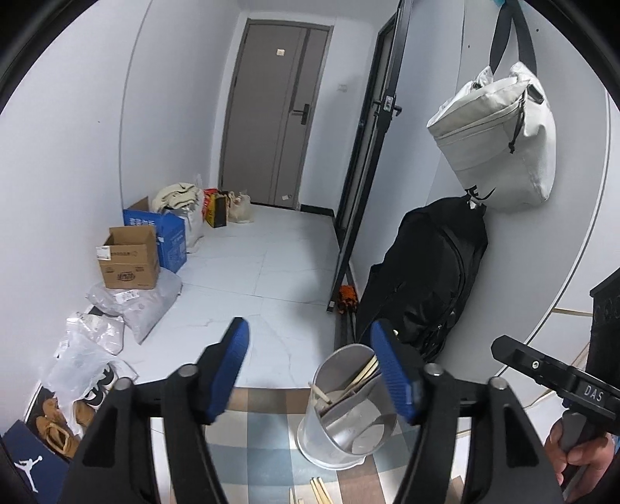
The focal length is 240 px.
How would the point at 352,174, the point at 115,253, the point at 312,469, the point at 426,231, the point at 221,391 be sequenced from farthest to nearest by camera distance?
the point at 352,174 → the point at 115,253 → the point at 426,231 → the point at 312,469 → the point at 221,391

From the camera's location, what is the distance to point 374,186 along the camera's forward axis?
123.8 centimetres

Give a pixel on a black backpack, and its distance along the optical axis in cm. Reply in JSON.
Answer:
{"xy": [426, 271], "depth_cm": 42.1}

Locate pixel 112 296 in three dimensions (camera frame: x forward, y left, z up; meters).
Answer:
(0.766, 0.851, -0.138)

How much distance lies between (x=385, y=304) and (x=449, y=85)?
28.94 inches

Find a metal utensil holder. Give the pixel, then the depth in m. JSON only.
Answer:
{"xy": [345, 411], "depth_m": 0.256}

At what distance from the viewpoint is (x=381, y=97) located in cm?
70.0

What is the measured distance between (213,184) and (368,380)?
8.165 ft

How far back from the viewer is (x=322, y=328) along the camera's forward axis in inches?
43.47

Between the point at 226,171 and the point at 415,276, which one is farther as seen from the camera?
the point at 226,171

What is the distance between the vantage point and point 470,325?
0.422 meters

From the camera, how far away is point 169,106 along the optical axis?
1.059 metres

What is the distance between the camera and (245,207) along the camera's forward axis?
1944 mm

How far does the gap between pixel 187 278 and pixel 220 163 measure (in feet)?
4.955

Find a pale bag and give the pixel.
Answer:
(500, 144)

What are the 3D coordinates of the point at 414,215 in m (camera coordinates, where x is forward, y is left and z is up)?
(0.490, -0.236, 0.110)

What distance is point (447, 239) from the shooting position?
1.285 ft

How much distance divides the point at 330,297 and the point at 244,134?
1.880m

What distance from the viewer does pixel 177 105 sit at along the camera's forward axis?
1151 millimetres

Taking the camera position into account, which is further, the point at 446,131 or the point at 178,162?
the point at 178,162
